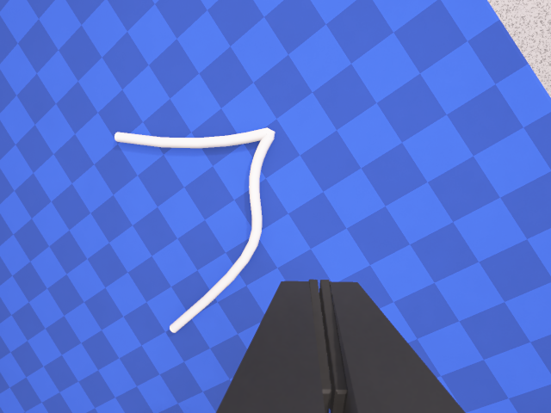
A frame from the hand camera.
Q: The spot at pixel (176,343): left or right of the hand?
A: left
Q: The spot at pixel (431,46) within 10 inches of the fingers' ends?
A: yes
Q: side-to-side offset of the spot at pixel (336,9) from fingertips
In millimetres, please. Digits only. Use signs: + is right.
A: 17
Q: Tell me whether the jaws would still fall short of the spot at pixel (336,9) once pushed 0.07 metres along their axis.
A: yes
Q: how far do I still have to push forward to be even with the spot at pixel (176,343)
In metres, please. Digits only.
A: 0.097
